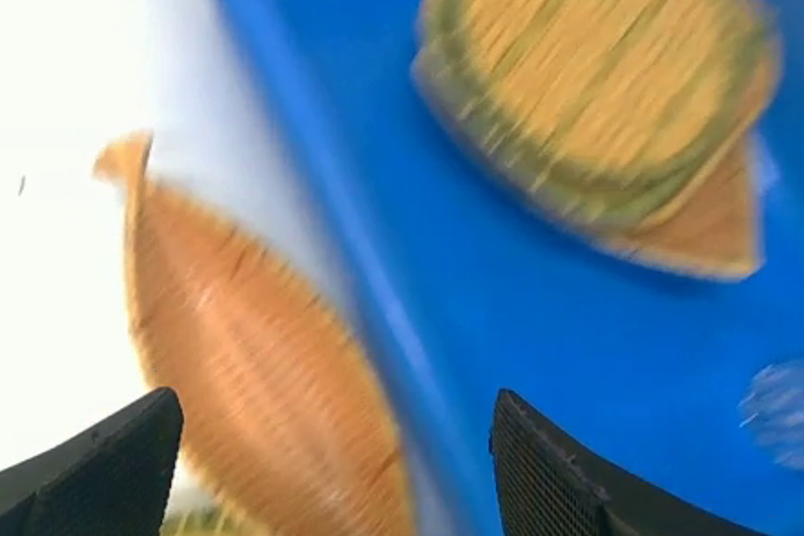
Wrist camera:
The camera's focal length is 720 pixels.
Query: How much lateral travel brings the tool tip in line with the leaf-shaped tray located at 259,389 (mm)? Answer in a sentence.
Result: The arm's lateral step to align the jaws with the leaf-shaped tray located at 259,389 is 50 mm to the left.
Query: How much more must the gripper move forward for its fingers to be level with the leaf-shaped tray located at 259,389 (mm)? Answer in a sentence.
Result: The approach depth from the fingertips to the leaf-shaped tray located at 259,389 is about 136 mm.
